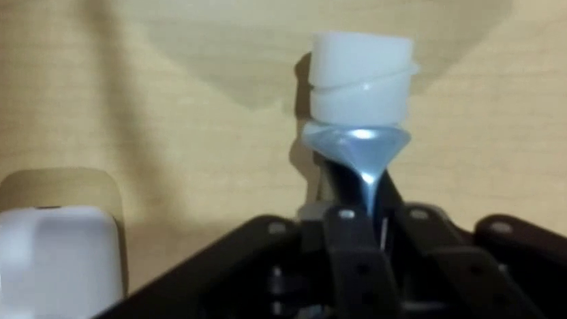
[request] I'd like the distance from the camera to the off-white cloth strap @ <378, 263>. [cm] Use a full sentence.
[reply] I don't see the off-white cloth strap anywhere in the frame.
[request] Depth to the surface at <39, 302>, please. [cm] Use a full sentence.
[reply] The estimated depth of the surface at <39, 302> from the camera is 16.6 cm.
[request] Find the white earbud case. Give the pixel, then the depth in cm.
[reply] <52, 282>, 16.6 cm
